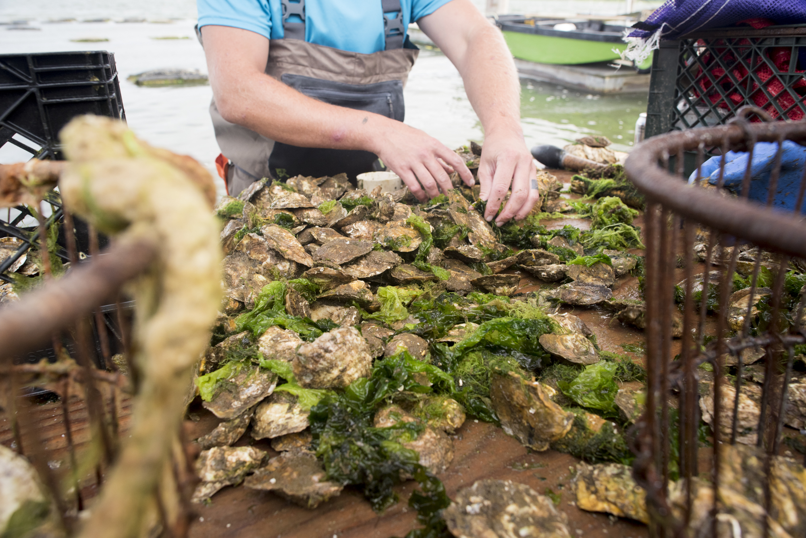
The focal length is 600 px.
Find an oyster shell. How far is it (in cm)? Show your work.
Location: (295, 479)
Endpoints: (255, 471), (342, 488)
Size in the image = sqrt((342 - 255)^2 + (488 - 471)^2) = 89 px
True size: about 8.5 cm
Depth = focal length * true size / size in the image = 600 * 8.5 / 89 = 57.3 cm
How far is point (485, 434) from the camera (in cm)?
64.3
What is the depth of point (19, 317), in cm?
35.1
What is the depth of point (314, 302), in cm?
81.9
